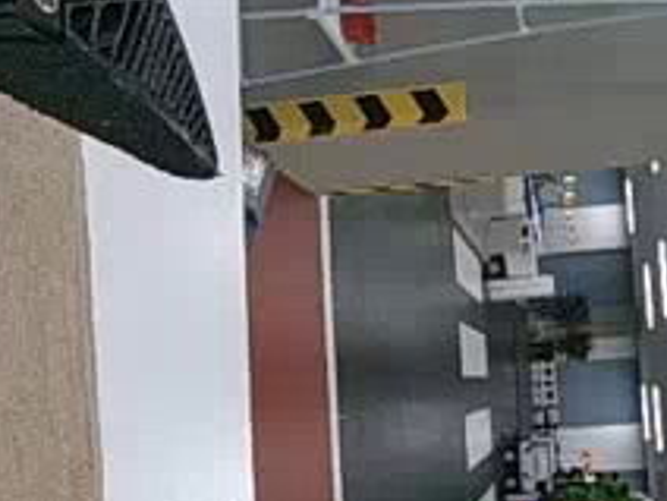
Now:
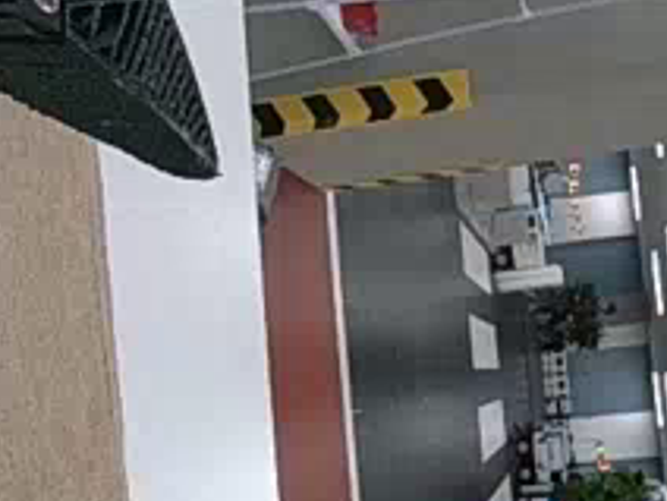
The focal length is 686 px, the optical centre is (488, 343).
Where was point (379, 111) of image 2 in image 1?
[374, 121]
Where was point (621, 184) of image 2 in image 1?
[616, 196]
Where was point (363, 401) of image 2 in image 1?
[349, 407]
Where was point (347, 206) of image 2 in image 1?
[341, 211]
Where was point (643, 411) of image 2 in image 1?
[630, 423]
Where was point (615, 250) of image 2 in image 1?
[607, 262]
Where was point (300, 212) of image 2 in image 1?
[293, 216]
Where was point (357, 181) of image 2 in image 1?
[350, 187]
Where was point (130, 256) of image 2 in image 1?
[113, 279]
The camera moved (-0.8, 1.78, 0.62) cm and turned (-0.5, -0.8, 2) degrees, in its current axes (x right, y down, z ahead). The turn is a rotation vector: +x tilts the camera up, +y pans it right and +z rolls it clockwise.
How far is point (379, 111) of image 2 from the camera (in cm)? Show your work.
In image 1: (374, 121)
Lens distortion: small
Without the rotation = (374, 121) rotated by (0.5, 0.8, -2) degrees = (376, 119)
Disparity in y = 119 − 111 = 8 px, too small to triangulate
Estimated depth ≈ 223.1 cm
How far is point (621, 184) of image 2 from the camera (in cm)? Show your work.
In image 1: (616, 196)
Lens distortion: small
Without the rotation = (616, 196) rotated by (0.5, 0.8, -2) degrees = (621, 185)
Disparity in y = 185 − 184 = 1 px, too small to triangulate
Estimated depth ≈ 1110.8 cm
